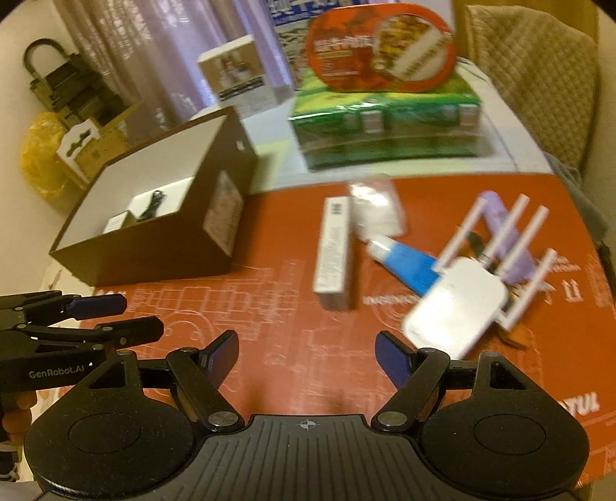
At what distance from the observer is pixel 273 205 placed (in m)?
0.411

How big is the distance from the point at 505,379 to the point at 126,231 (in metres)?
0.363

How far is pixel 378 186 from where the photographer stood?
363 millimetres

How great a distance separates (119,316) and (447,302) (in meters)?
0.440

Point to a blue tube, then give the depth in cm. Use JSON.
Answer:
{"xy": [400, 258], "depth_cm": 27.6}

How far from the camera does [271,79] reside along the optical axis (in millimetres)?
551

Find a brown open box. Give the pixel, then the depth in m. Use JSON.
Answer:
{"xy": [154, 247], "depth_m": 0.318}

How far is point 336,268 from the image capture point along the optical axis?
0.273 m

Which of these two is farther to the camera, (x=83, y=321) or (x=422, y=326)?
(x=83, y=321)

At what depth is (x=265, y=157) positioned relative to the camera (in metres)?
0.490

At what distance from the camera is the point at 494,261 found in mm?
246

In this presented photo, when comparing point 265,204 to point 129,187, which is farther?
point 129,187

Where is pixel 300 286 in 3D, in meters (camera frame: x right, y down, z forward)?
(-0.007, 0.022, 0.319)

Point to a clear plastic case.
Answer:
[377,208]

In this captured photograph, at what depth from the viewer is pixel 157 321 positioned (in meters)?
0.182

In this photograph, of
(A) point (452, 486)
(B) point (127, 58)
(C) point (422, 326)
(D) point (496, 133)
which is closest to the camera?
(A) point (452, 486)

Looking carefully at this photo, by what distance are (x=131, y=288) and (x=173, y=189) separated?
23.0 cm

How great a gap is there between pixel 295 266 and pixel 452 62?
1.087 ft

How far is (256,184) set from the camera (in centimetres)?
45.1

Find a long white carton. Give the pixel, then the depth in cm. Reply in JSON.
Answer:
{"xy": [334, 251], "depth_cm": 28.5}

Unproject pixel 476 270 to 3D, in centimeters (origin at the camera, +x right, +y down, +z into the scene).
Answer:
(14.0, 0.3, 20.9)

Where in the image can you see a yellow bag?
(39, 158)
